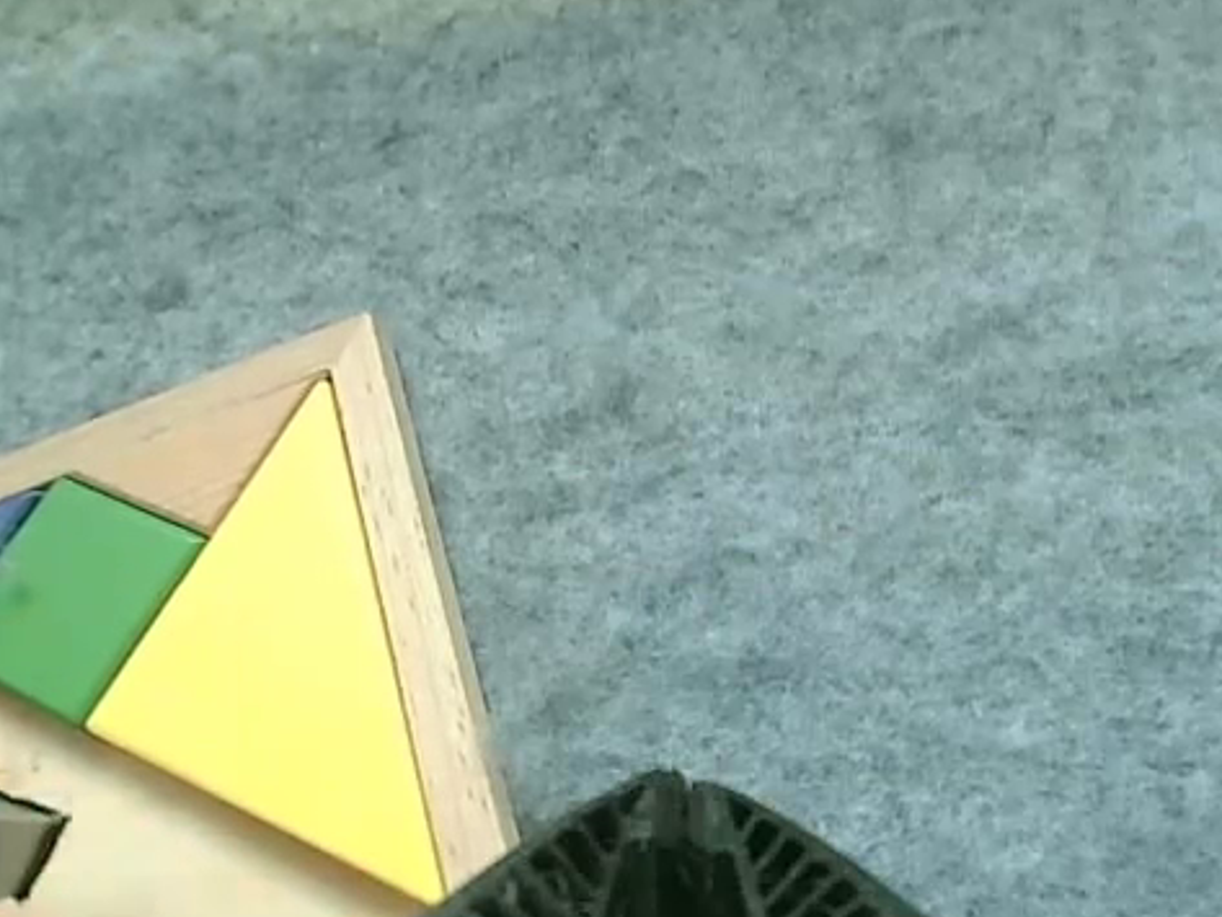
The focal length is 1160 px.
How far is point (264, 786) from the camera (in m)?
0.170
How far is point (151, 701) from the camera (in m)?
0.178
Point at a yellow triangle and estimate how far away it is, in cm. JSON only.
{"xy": [259, 688], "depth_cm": 17.7}
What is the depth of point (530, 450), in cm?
19.8
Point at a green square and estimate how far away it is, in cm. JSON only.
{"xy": [52, 621], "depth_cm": 18.7}
